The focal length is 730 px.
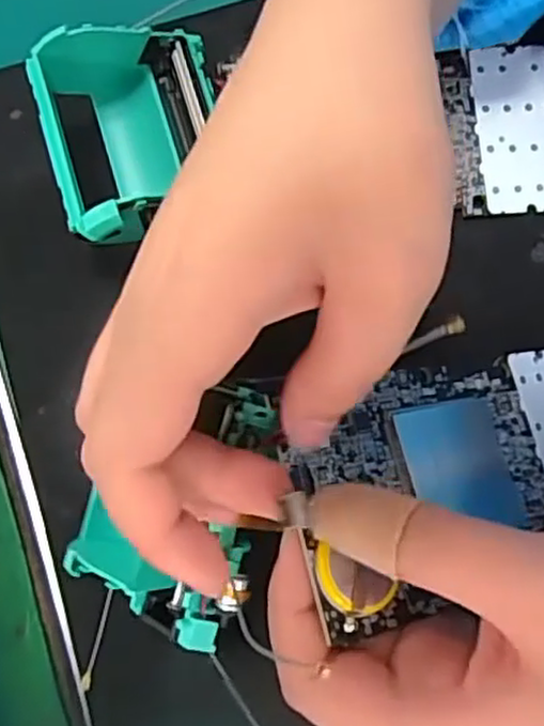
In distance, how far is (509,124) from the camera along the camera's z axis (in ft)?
0.921

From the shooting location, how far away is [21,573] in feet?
0.776

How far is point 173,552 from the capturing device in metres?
0.155

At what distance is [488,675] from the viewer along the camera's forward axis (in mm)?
166

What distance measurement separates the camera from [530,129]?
0.281 metres

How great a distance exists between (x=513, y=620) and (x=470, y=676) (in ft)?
0.055

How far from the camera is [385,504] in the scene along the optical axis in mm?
174

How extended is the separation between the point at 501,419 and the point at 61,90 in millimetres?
192

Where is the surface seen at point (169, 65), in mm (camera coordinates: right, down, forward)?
(-37, -106, 258)

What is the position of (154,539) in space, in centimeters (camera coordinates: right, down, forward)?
(-2.5, 3.6, 15.1)

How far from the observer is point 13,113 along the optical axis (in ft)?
0.916

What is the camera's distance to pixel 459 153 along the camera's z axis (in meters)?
0.276

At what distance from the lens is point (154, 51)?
0.258 meters

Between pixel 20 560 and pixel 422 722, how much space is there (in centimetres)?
13.6

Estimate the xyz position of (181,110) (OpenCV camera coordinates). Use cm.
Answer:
(-3.3, -9.0, 25.6)
